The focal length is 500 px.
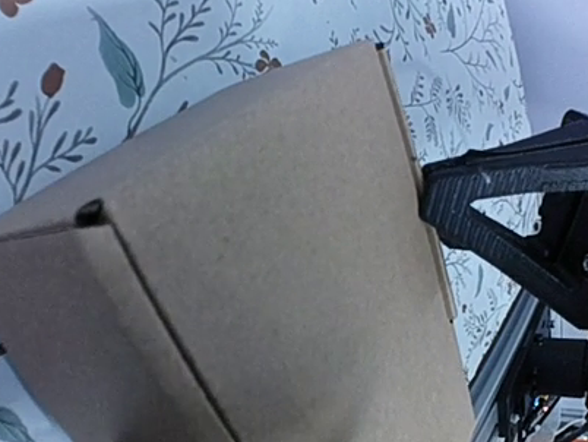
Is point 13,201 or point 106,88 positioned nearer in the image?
point 13,201

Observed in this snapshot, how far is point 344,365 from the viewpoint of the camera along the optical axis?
101 millimetres

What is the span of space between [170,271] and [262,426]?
3.1cm

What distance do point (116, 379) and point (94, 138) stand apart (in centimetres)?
8.1

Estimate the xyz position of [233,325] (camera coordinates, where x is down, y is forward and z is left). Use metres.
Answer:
(0.016, 0.074, 0.009)

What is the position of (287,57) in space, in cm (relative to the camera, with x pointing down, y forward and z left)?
(-6.8, 19.9, 0.3)

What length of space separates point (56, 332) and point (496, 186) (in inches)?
4.88

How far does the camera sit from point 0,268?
0.080 meters

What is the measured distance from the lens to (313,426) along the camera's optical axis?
8.9 cm

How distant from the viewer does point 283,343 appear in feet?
0.278

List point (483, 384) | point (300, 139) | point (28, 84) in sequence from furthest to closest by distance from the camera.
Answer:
point (483, 384) → point (28, 84) → point (300, 139)

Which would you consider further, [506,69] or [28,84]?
[506,69]

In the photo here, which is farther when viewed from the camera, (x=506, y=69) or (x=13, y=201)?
(x=506, y=69)

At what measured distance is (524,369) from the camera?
0.441 m

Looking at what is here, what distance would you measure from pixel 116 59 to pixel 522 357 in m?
0.450

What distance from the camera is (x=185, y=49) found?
0.158 m

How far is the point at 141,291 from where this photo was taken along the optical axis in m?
0.061

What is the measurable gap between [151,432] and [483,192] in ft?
0.374

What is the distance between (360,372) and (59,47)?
0.116 metres

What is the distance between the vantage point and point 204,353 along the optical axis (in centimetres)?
6.8

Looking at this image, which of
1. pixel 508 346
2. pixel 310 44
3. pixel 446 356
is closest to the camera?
pixel 446 356

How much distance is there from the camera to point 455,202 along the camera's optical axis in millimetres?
145

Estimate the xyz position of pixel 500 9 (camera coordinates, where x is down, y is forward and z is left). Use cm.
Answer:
(-23.4, 48.4, -22.7)
